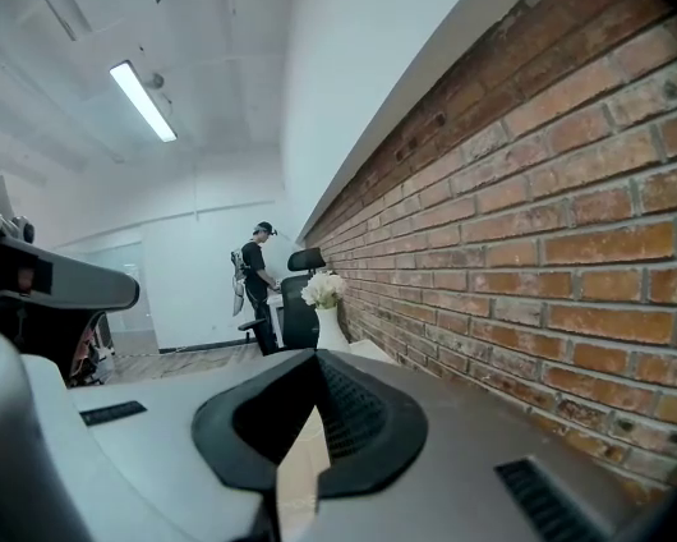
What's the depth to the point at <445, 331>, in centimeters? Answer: 54.1
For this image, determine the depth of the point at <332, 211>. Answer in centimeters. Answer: 133.9
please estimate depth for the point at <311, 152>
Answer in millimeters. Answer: 1049
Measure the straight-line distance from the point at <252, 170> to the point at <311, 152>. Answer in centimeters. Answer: 221.7
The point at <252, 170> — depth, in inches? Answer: 105.2
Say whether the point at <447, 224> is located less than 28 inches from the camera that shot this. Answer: Yes.
